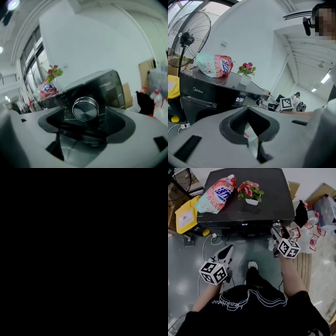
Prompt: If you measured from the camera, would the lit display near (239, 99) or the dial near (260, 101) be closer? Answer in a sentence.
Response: I'd say the lit display.

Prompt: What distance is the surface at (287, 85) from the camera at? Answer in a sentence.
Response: Its depth is about 340.5 cm.

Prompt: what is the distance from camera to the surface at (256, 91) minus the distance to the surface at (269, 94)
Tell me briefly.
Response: Just about -145.4 cm.

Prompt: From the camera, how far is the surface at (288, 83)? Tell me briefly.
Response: Roughly 339.2 cm from the viewpoint.

